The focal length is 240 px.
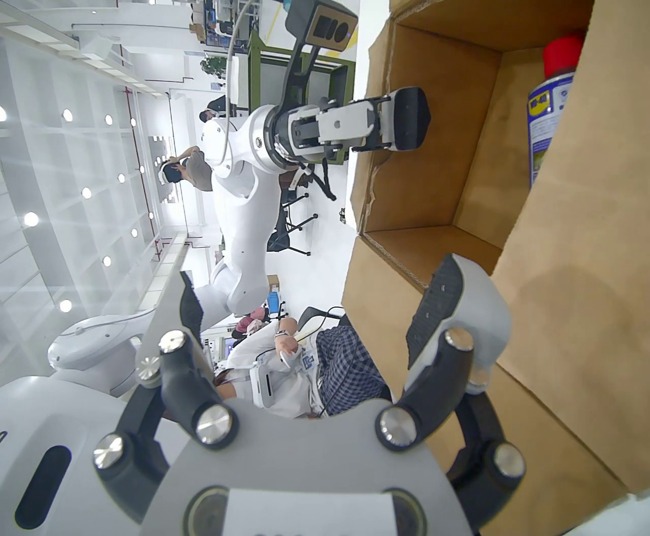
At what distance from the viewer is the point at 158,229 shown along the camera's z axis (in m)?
5.874

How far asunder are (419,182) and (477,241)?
0.354 ft

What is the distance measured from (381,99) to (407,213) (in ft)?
0.477

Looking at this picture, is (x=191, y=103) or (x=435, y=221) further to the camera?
(x=191, y=103)

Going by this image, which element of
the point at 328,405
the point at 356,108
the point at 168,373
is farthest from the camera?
the point at 328,405

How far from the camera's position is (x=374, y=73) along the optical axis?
0.268 m

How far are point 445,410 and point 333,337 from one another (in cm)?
97.1

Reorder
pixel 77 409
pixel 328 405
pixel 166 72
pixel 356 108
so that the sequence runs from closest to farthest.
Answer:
1. pixel 356 108
2. pixel 77 409
3. pixel 328 405
4. pixel 166 72

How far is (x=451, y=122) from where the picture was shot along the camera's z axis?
28.3 centimetres

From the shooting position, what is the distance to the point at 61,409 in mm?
223

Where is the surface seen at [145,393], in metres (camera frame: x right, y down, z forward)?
(-0.054, 0.042, 0.073)

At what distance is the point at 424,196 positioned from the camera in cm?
32.0

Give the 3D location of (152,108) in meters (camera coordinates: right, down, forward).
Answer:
(-3.925, -3.564, 5.480)

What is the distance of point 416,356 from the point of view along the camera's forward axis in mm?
84

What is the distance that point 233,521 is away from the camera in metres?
0.043

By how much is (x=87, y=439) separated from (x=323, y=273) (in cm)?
247.5

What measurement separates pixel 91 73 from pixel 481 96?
733.5cm

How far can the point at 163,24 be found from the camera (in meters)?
3.941

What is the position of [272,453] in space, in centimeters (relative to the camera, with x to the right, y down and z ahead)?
(-1.0, 4.4, 5.2)

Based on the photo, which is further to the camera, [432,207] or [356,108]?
[432,207]

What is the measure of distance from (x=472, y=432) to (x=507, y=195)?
30.1cm

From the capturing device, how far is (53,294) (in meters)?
3.695

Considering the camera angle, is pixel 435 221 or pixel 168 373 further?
pixel 435 221
